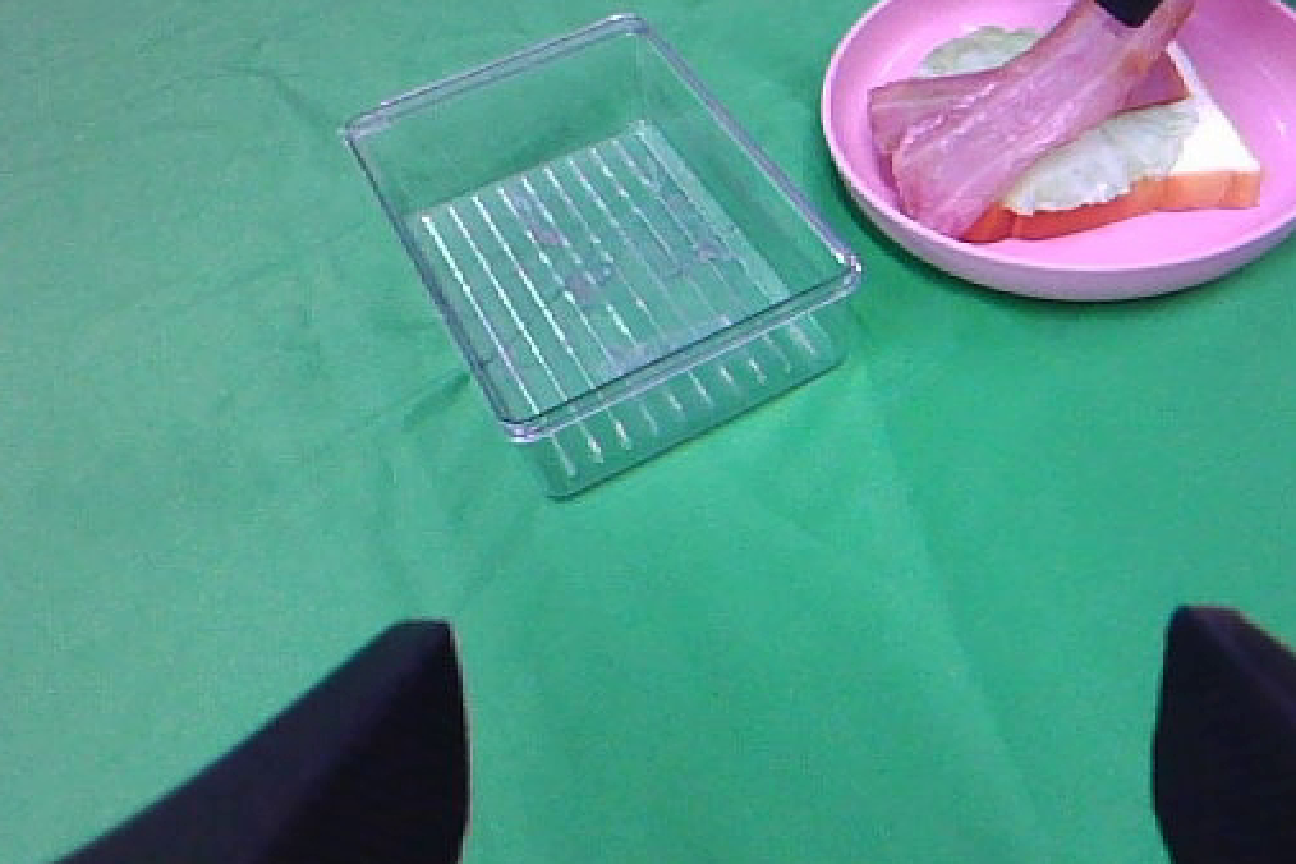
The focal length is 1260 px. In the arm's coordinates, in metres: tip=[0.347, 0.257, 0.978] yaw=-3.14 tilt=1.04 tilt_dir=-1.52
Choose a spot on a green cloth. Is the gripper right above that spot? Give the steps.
Green cloth: pixel (814, 681)
Spot straight below the gripper: below the picture
Gap right in the picture ≈ -0.010 m
Gap up in the picture ≈ 0.117 m
Picture right, in the arm's axes = (cos(yaw), sin(yaw)) = (cos(-3.14), sin(-3.14)) = (-1.000, -0.002)
Picture up, in the arm's axes = (-sin(yaw), cos(yaw)) = (0.002, -1.000)
Move = gap right × picture right + gap up × picture up = -0.010 × (-1.000, -0.002) + 0.117 × (0.002, -1.000) = (0.010, -0.117) m
Target = tip + move = (0.347, 0.257) + (0.010, -0.117) = (0.357, 0.140) m
Distance to move = √(0.010² + (-0.117)²) = 0.117 m
Lined up (within 0.02 m)? 0.117 ≥ 0.02, so no
